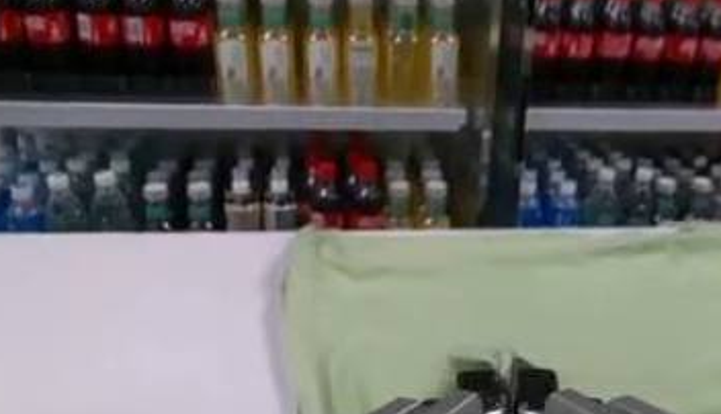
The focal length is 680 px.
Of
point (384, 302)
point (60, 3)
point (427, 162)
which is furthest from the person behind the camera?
point (427, 162)

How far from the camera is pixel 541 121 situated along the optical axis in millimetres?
1244

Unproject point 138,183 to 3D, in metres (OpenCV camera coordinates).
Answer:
(-0.406, -0.043, 1.336)

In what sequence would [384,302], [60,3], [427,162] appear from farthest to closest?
[427,162]
[60,3]
[384,302]

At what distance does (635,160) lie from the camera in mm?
1461

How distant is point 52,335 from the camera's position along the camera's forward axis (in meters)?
0.403

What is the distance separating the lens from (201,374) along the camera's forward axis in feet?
1.205

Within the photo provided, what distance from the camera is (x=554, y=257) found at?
45.9cm

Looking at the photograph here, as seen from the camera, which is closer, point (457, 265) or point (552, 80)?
point (457, 265)

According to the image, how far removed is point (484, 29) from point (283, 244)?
76.2 centimetres

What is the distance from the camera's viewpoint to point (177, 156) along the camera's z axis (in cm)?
145.2

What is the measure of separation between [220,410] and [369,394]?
2.86 inches

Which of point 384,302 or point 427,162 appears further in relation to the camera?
point 427,162

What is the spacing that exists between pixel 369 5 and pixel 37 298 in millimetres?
902

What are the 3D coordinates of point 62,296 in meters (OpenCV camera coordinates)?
(-0.178, 0.054, 0.441)

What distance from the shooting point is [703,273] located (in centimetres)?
41.7

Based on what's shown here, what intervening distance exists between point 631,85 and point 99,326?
45.39 inches

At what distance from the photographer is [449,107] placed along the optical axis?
4.096 ft

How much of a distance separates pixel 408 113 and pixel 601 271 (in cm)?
82.1

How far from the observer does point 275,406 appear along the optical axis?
0.343 metres

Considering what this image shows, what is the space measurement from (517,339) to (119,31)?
1025 mm

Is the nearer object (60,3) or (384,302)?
(384,302)

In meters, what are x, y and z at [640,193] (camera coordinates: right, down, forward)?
(0.571, -0.027, 1.313)
